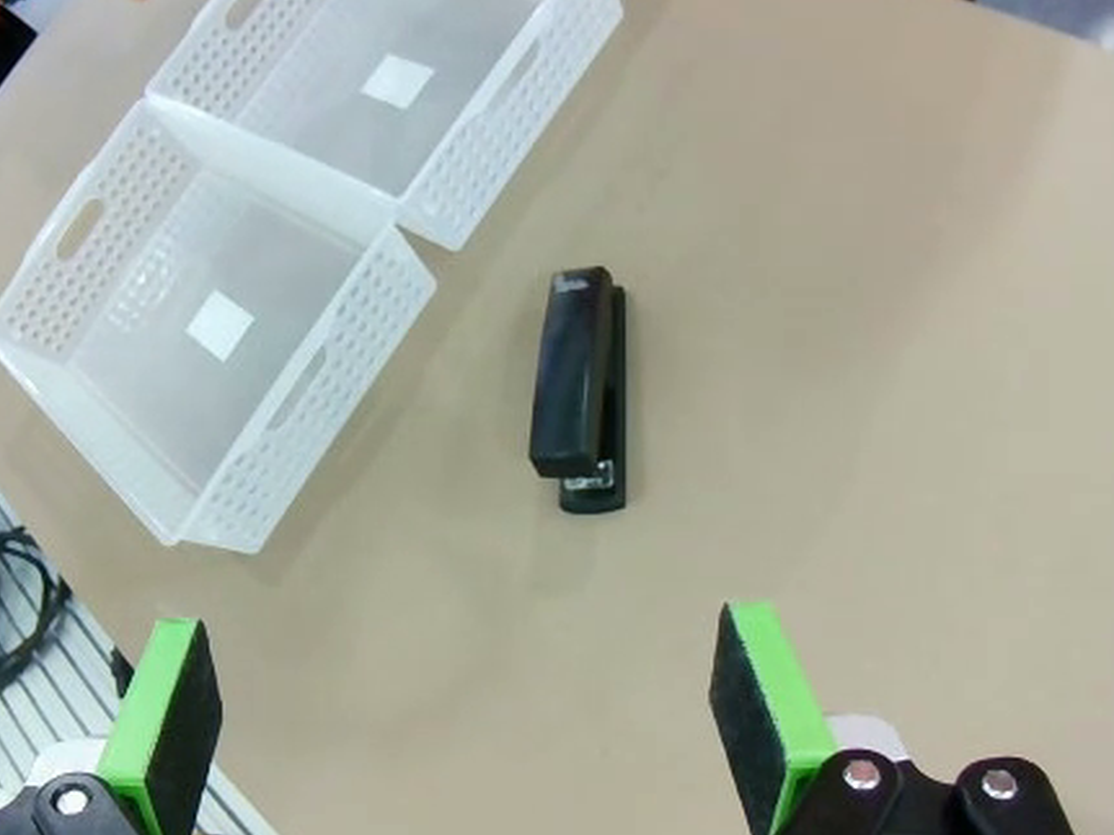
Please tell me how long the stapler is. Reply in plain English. Somewhere around 11.9 centimeters.
